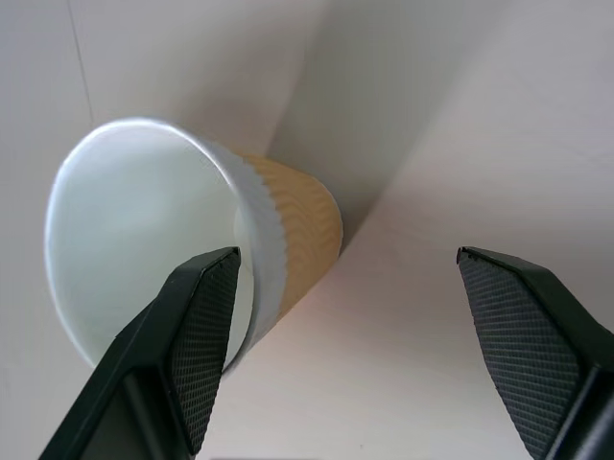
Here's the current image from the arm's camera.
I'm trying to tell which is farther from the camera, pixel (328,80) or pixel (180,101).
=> pixel (180,101)
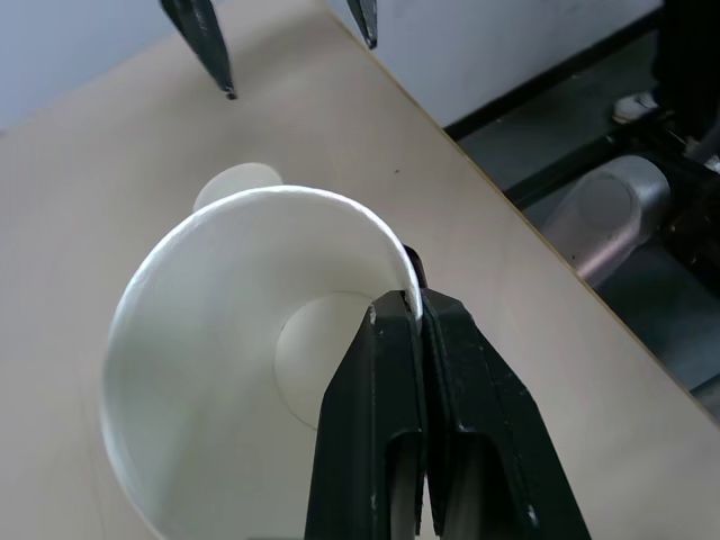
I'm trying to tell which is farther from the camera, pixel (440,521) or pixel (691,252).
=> pixel (691,252)
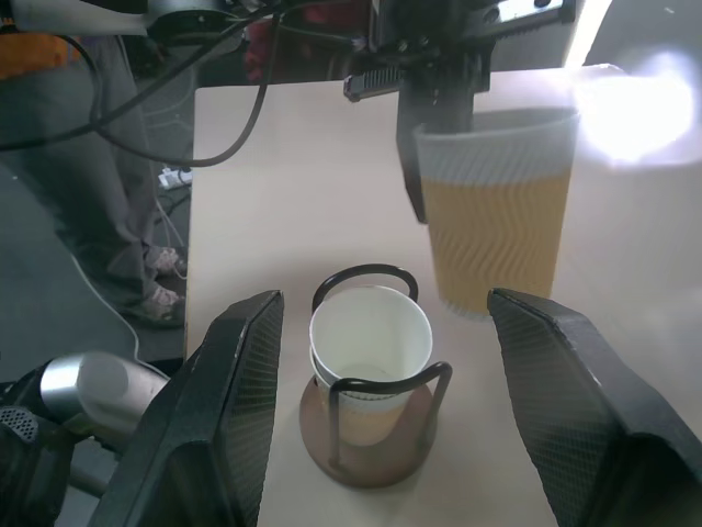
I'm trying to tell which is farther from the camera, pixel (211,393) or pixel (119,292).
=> pixel (119,292)
